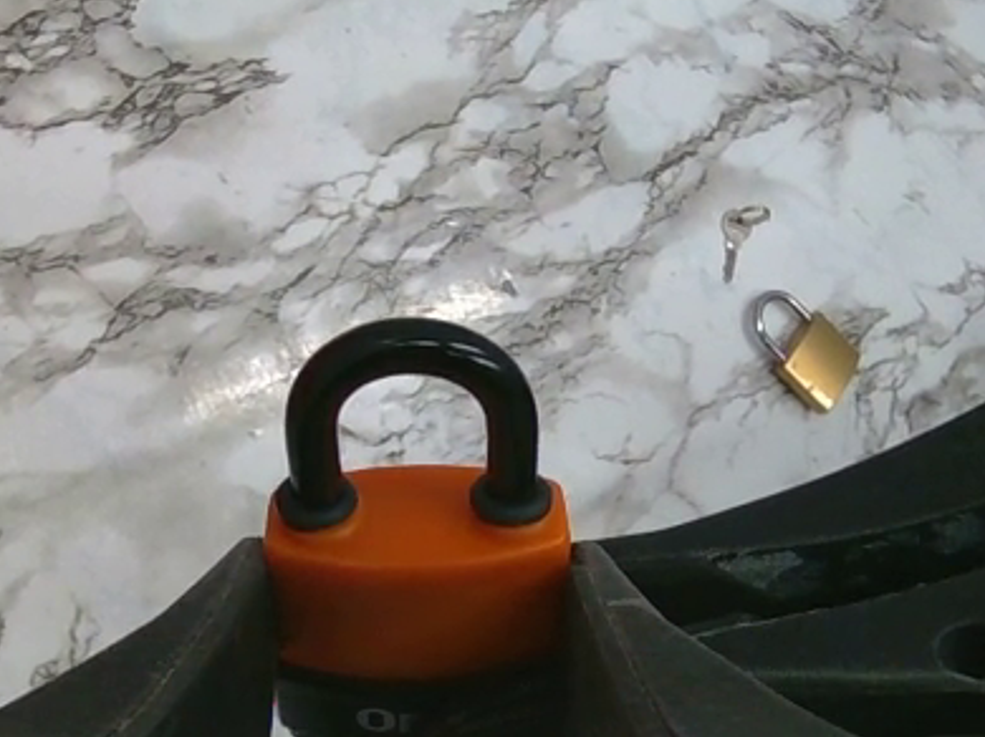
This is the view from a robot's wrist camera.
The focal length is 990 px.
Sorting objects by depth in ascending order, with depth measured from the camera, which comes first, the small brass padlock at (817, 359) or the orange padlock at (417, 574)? the orange padlock
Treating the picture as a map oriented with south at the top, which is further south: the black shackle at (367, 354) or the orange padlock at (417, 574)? the black shackle
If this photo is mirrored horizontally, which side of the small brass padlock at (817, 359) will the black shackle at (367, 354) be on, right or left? right
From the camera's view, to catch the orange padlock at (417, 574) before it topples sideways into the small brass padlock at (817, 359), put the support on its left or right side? right
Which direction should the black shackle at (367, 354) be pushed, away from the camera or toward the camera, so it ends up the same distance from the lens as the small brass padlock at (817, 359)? away from the camera
